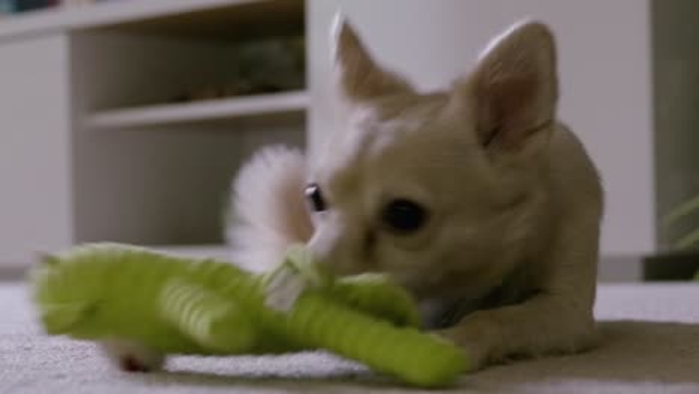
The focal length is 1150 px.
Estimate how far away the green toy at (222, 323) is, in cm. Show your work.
Edges: (32, 298), (463, 353)
Actual size ~ 30.3 cm
Apparent size = sqrt((463 - 32)**2 + (353 - 298)**2) = 434 px
Distance = focal length * actual size / apparent size = 1150 * 30.3 / 434 = 80.3 cm
